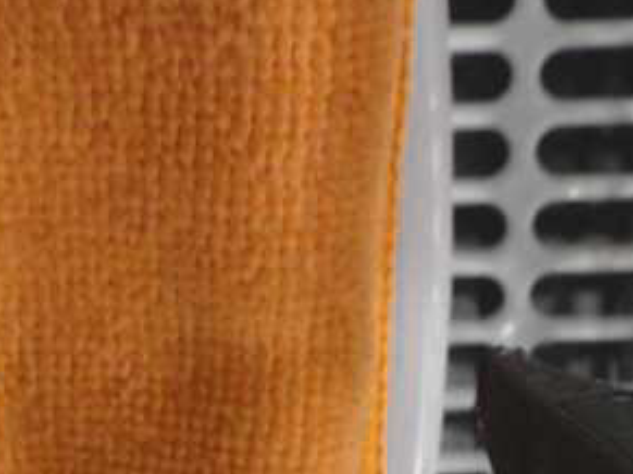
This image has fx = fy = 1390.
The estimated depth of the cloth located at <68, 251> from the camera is 14.9 cm.
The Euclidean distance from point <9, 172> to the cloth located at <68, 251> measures 1.0 cm.
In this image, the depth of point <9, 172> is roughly 14.8 cm.
